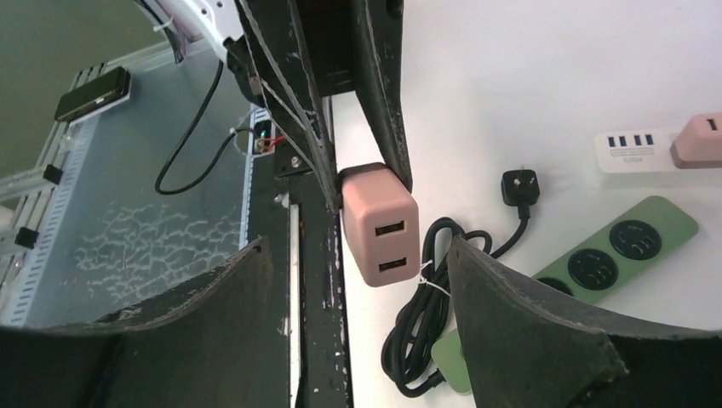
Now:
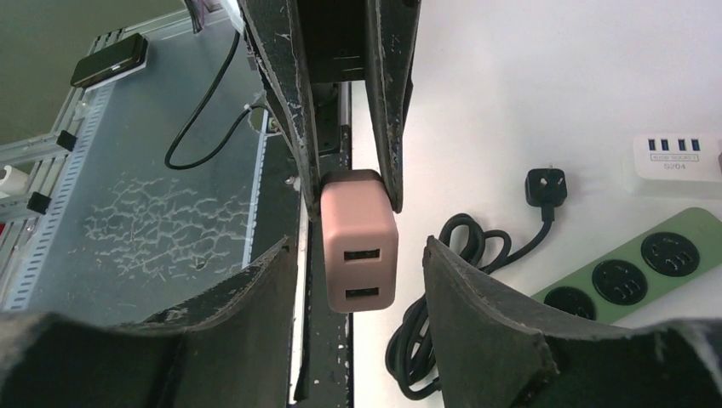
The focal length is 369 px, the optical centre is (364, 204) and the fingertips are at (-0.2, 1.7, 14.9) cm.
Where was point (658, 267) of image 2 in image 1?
[626, 252]
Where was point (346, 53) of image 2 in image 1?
[337, 68]
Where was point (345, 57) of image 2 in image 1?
[337, 72]
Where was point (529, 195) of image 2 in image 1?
[505, 196]
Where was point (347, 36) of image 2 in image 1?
[337, 54]
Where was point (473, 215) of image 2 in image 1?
[455, 218]
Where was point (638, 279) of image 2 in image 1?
[609, 265]
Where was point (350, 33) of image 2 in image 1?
[339, 52]
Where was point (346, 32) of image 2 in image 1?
[336, 51]
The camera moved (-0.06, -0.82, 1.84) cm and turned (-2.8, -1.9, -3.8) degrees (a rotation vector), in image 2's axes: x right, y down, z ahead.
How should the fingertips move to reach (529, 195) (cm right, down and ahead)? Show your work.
Same point in image 1: (505, 196)
Lens distortion: small
Corrected for the turn = (505, 196) rotated by (2.8, 1.9, 3.8) degrees = (520, 188)
Disparity in x = 520 - 529 = -9 px, too small to triangulate
Depth: about 35.2 cm
Right of the camera: about 15.9 cm
Down from the camera: about -0.8 cm
From the fingertips = (right, down, depth) - fingertips = (15.9, -0.8, 35.2) - (-0.2, 1.7, 14.9) = (16.1, -2.5, 20.3) cm
Between the fingers? no
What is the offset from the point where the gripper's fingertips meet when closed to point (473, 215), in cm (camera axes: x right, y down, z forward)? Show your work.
Same point in image 1: (455, 218)
Lens distortion: small
Corrected for the turn = (455, 218) rotated by (2.8, 1.9, 3.8) degrees = (467, 206)
Disparity in y = 206 - 215 = -9 px, too small to triangulate
Depth: about 37.5 cm
Right of the camera = (x - centre x) * depth / focal length = (473 - 364) * 37.5 / 369 = 11.1 cm
Down from the camera = (y - centre y) * depth / focal length = (215 - 204) * 37.5 / 369 = 1.1 cm
From the fingertips = (right, down, depth) - fingertips = (11.1, 1.1, 37.5) - (-0.2, 1.7, 14.9) = (11.3, -0.6, 22.6) cm
Between the fingers? no
